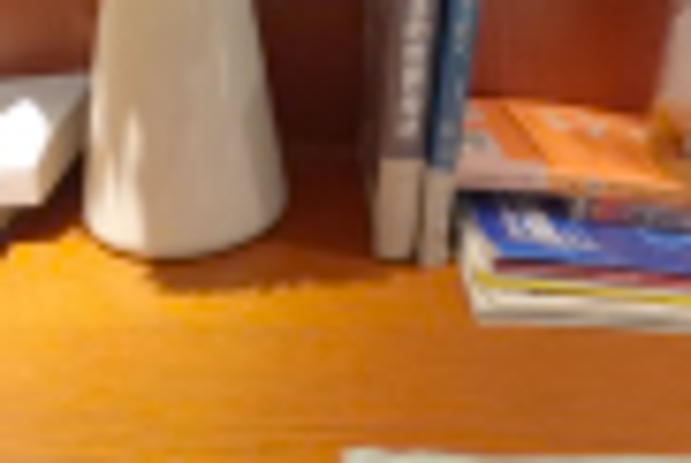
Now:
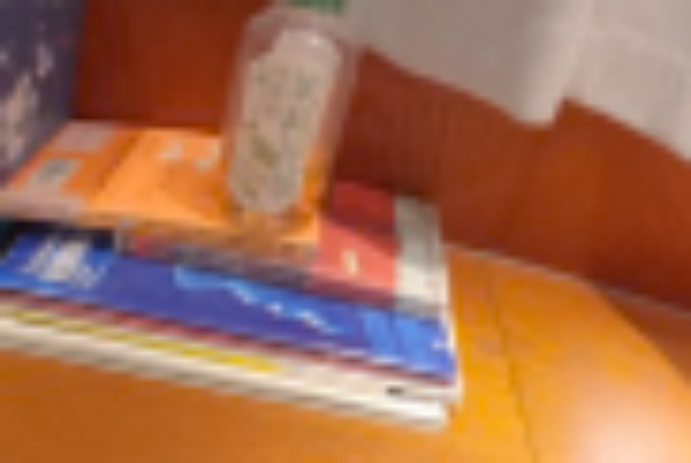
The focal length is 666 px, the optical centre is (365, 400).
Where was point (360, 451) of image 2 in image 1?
out of view
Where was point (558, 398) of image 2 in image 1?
out of view
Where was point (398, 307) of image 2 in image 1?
out of view
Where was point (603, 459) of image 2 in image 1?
out of view
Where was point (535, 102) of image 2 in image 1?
out of view
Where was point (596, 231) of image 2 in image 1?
out of view
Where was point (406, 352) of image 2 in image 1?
out of view
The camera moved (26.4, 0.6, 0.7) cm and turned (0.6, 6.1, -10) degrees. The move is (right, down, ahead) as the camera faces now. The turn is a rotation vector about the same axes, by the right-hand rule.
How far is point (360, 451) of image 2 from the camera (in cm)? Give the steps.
Same point in image 1: out of view, so can't triangulate
Depth ≈ 35.9 cm
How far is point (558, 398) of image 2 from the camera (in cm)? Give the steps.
Same point in image 1: out of view, so can't triangulate
Depth ≈ 44.0 cm
